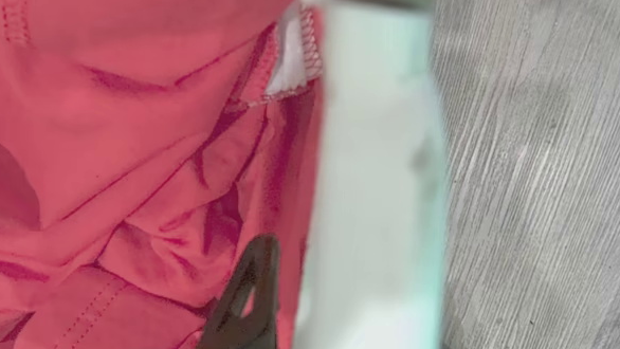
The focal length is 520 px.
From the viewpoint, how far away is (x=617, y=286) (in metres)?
0.422

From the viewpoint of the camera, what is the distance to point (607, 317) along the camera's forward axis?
42.7 cm

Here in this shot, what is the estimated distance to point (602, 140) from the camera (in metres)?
0.401

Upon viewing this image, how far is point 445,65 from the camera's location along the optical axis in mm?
399

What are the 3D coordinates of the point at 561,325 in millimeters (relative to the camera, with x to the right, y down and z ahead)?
(204, 122, 432)

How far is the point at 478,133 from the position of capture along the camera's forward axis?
408mm

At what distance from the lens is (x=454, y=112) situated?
406 mm

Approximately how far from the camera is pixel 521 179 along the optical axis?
412 millimetres

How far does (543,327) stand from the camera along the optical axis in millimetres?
433

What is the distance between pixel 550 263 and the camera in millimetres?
423
